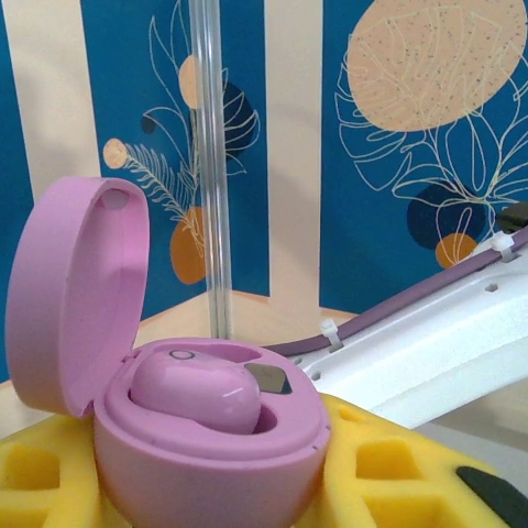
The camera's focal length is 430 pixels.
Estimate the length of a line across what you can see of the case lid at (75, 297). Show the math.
True span ≈ 4.3 cm
Edges: (54, 411), (97, 178)
Apparent span = sqrt((97 - 54)^2 + (411 - 178)^2) = 237 px
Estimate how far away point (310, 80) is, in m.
0.750
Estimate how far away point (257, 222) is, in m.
0.885
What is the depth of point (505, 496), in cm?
6.2
